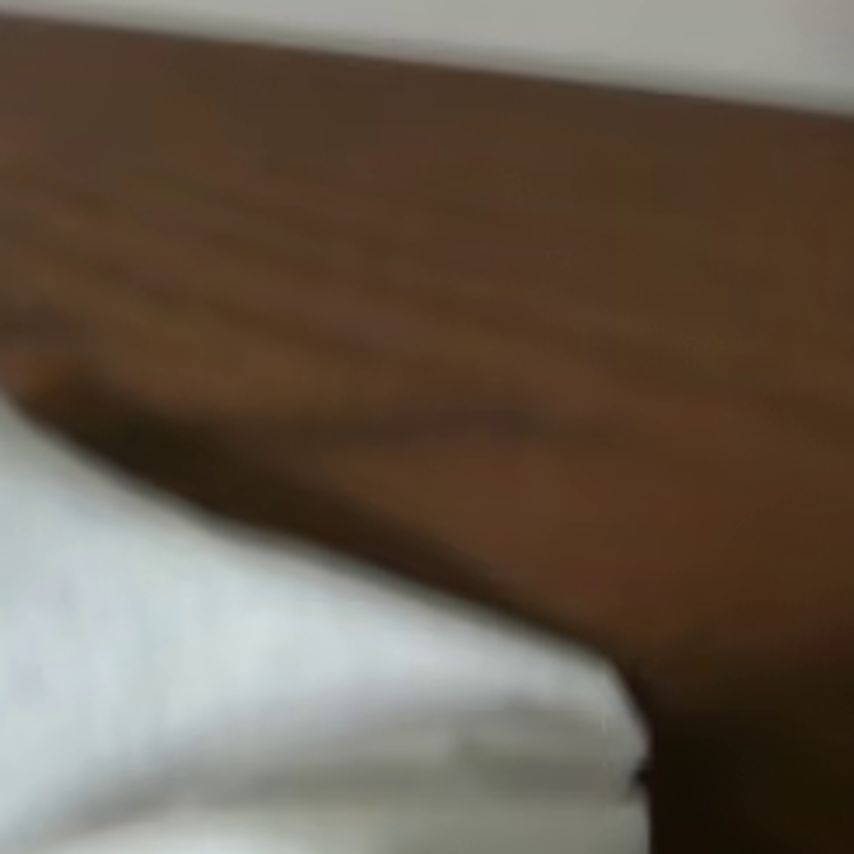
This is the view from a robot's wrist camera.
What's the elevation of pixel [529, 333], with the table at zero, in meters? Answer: Its height is 0.000 m.
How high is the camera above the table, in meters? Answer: The camera is at 0.139 m.
